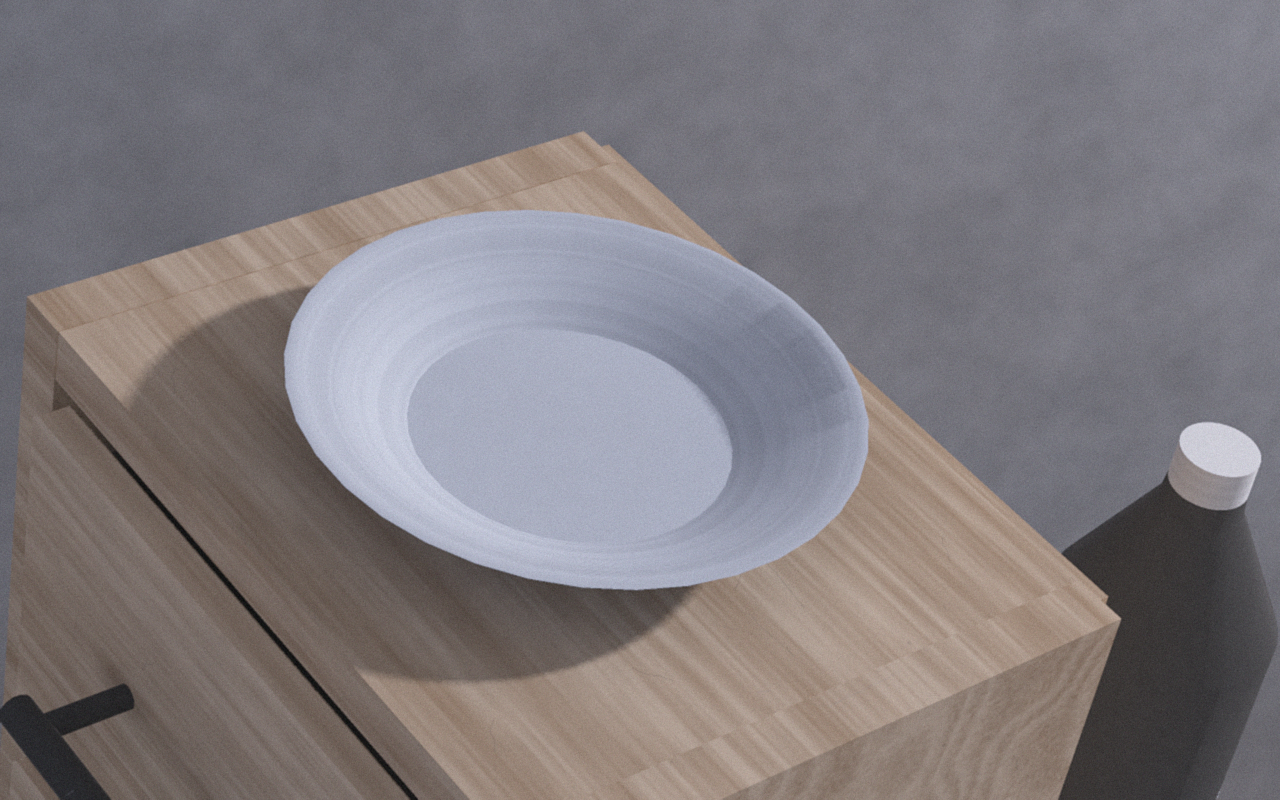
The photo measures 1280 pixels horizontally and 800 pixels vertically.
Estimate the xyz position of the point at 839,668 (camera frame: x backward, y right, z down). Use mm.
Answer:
(-868, 53, 71)

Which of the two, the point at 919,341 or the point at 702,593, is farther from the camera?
the point at 919,341

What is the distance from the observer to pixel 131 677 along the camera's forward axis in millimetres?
921

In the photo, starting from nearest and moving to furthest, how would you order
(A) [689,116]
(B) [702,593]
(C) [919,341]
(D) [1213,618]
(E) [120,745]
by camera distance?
(B) [702,593] < (E) [120,745] < (D) [1213,618] < (A) [689,116] < (C) [919,341]

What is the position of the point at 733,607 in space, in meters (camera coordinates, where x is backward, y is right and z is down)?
(-0.880, 0.025, 0.056)

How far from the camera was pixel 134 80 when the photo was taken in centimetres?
134.9

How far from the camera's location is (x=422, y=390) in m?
0.923

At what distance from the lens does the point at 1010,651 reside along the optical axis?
884mm

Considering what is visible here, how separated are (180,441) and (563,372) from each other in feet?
0.375

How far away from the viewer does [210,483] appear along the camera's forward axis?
2.900 feet

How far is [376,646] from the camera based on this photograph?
33.30 inches

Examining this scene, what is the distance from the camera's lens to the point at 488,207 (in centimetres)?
100.2

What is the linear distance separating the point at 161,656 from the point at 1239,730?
0.487m

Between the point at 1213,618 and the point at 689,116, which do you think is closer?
the point at 1213,618

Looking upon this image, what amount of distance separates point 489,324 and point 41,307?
0.128 metres

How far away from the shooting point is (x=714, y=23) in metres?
1.422

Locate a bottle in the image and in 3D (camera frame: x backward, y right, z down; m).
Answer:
(1177, 629), at (-1.187, 0.195, 0.083)

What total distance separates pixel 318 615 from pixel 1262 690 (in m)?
1.097
